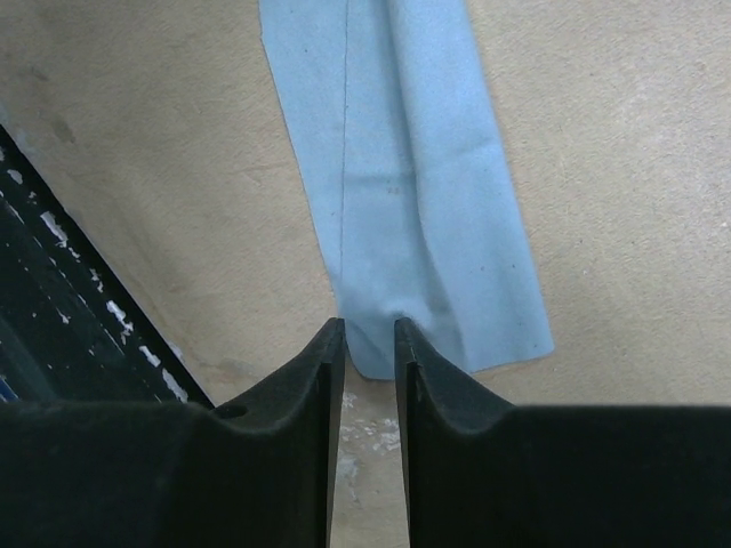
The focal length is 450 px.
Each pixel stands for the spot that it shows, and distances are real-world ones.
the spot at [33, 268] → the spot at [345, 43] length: 13.7 cm
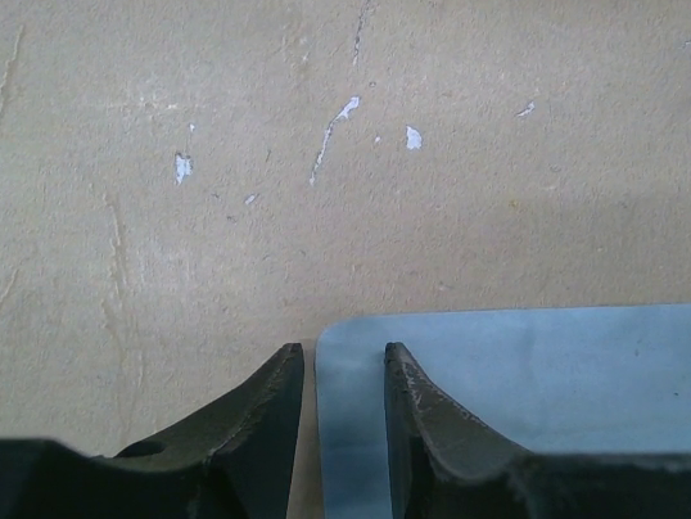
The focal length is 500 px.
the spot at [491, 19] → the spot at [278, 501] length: 14.8 cm
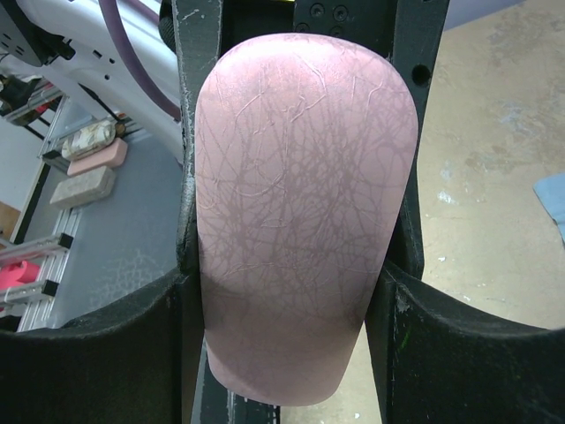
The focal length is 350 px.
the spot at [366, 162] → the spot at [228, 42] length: 7.7 cm
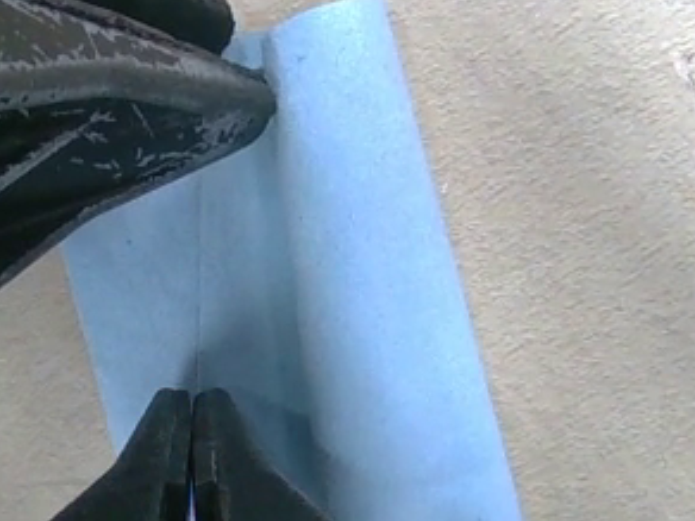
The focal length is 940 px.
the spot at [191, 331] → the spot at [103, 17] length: 6.0 cm
